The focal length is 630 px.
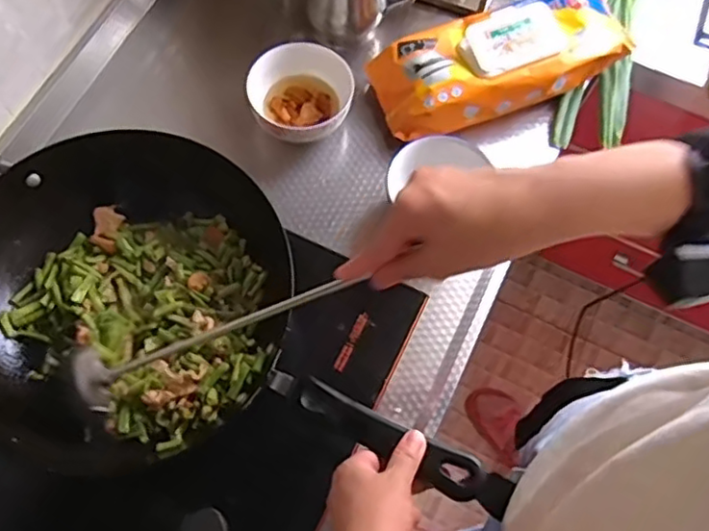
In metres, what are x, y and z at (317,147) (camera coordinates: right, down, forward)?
(-0.048, -0.147, 0.790)

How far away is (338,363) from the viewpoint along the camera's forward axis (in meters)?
0.679

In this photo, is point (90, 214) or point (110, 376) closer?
point (110, 376)

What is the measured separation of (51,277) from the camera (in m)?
0.607

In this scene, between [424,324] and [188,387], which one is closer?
[188,387]

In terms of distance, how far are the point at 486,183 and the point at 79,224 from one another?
1.452ft

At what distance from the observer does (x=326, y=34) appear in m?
0.845

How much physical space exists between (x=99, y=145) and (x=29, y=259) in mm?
139

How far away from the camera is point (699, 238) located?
385mm

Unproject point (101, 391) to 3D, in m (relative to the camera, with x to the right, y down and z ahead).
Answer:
(-0.218, 0.108, 0.521)

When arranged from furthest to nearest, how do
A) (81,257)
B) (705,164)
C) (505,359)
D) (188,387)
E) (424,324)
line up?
(505,359)
(424,324)
(81,257)
(188,387)
(705,164)

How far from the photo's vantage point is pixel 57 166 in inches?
23.77

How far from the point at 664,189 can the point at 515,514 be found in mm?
238

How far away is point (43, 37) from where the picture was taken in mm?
724

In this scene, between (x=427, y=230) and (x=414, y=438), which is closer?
(x=427, y=230)

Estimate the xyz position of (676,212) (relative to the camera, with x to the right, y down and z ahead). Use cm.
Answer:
(18.0, -3.0, 37.3)

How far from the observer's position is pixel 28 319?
59.0 cm

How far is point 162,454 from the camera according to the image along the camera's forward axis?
520 mm

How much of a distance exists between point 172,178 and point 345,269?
263 mm

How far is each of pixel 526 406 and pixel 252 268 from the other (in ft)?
3.220

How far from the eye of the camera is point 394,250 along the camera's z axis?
0.426m

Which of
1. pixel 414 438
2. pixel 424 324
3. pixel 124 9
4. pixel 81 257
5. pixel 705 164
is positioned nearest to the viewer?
pixel 705 164

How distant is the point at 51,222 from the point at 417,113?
426 mm
